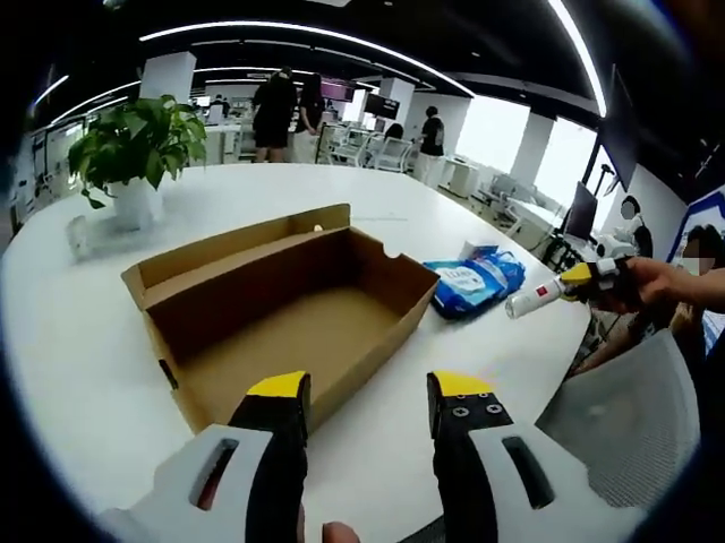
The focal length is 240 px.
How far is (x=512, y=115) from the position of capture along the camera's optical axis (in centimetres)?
381.6

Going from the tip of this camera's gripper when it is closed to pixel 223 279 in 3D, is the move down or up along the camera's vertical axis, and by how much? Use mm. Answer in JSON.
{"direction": "up", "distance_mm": 40}

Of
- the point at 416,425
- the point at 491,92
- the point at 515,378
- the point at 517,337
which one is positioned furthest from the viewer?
the point at 491,92

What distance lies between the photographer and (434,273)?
0.939ft

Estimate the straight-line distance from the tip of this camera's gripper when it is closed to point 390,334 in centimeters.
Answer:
8.1

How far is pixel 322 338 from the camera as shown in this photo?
0.910ft

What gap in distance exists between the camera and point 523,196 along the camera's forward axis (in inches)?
137.30

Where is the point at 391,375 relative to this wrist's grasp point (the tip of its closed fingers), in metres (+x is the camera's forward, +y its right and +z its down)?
(0.135, 0.026, 0.072)

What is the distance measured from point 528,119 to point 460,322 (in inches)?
221.86

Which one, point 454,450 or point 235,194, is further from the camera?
point 235,194

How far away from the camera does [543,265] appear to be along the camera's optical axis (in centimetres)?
69.7

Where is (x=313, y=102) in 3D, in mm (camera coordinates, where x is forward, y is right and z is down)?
(2189, -667, -1917)

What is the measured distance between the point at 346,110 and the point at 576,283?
6.609 m

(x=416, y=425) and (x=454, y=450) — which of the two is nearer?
(x=454, y=450)

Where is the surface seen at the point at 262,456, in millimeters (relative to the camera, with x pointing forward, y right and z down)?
(46, -31, 52)

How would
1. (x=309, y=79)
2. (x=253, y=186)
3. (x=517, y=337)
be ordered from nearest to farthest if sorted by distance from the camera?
(x=517, y=337)
(x=253, y=186)
(x=309, y=79)

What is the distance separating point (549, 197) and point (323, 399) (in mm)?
5252

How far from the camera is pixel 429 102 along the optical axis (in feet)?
17.791

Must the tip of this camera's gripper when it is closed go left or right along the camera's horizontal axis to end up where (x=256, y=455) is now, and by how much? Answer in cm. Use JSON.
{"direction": "left", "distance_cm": 3.0}

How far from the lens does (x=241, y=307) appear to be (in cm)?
24.5

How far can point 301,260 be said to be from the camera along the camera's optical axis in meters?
0.297

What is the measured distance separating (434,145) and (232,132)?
116.95 inches

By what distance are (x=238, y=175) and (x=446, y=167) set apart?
183.77 inches

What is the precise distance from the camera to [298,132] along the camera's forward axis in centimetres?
241.8

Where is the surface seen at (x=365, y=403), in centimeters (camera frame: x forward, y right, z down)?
(22.2, -0.7, 13.9)

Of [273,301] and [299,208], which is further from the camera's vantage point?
[299,208]

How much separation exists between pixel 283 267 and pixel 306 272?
0.143 feet
